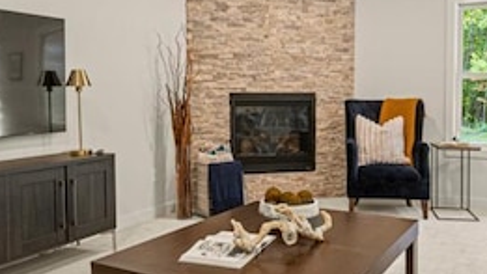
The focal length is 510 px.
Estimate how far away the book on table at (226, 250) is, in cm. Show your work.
Endpoints: (179, 261), (275, 237)
True size ≈ 41.7 cm
Size in pixels = √((275 − 179)² + (261 − 237)²) = 99 px
Distance = focal length × true size / size in pixels = 510 × 41.7 / 99 = 214.8 cm
